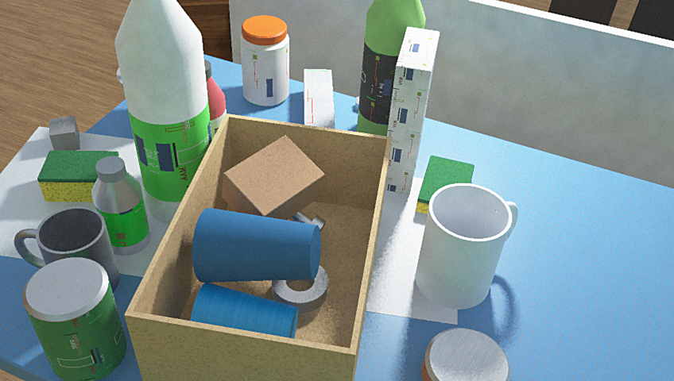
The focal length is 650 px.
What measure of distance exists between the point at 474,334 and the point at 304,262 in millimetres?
192

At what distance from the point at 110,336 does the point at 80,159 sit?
0.961 feet

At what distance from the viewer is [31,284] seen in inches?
23.09

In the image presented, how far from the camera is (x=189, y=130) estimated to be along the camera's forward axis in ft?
2.342

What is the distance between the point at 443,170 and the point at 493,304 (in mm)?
206

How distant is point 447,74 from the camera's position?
1121 millimetres

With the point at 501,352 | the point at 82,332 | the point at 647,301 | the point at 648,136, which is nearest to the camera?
the point at 82,332

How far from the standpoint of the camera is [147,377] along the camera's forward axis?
62.0cm

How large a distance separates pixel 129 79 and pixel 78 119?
75.28 inches

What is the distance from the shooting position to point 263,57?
92.9cm

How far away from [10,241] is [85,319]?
0.843 feet

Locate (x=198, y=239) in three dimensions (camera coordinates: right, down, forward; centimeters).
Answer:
(-13.3, 4.7, 62.4)

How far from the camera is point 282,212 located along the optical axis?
0.686 metres

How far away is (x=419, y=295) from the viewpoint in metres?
0.739

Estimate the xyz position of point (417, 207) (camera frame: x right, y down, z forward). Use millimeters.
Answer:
(103, 22, 832)

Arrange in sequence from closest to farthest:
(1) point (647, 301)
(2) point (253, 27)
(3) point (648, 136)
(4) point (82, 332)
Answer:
(4) point (82, 332) → (1) point (647, 301) → (2) point (253, 27) → (3) point (648, 136)

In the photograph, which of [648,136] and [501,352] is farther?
[648,136]

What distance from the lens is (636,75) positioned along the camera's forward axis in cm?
99.0

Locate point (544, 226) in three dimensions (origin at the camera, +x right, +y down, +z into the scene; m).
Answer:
(0.265, 0.046, 0.832)

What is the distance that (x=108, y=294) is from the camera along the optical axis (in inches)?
23.49

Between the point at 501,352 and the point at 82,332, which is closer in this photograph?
the point at 82,332

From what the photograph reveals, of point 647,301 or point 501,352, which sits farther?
point 647,301

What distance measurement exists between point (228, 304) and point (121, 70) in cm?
26.6
